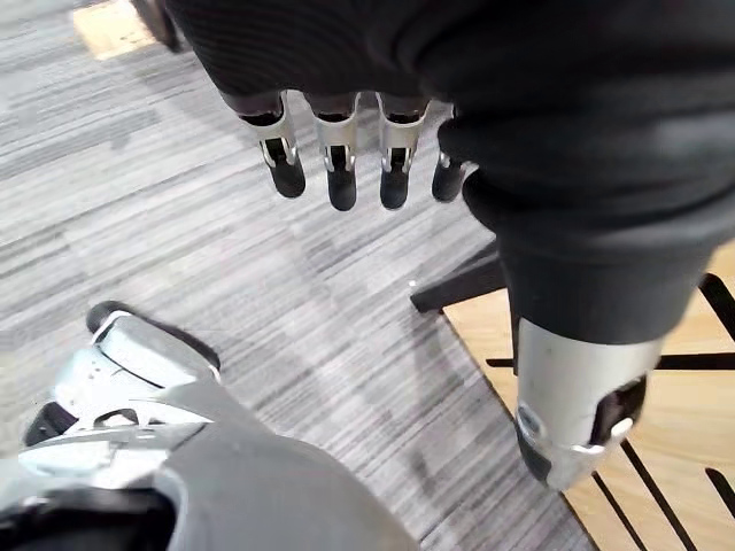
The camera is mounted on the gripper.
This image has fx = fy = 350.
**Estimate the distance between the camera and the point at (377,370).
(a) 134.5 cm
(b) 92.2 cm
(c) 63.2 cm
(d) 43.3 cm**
(c)

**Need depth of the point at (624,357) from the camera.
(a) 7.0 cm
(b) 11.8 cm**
(a)

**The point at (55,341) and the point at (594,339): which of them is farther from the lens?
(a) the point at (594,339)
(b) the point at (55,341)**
(b)

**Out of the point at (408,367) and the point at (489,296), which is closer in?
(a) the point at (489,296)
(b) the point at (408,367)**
(a)

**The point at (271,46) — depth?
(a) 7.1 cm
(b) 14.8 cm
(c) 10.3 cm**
(a)

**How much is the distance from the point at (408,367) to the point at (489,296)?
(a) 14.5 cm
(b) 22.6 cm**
(b)

